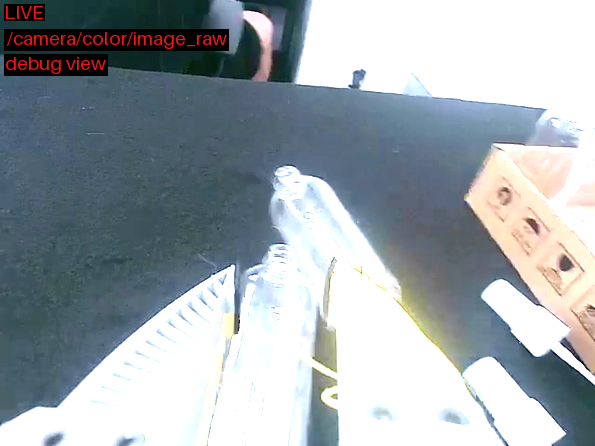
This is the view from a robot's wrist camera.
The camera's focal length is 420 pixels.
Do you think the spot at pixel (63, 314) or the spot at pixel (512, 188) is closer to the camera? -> I'd say the spot at pixel (63, 314).
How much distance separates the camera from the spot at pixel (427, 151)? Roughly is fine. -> 15 in.
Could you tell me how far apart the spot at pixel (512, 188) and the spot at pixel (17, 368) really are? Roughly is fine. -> Best guess: 12 in.
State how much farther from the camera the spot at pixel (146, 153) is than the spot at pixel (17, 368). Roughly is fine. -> by 5 in
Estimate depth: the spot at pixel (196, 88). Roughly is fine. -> Looks like 15 in.
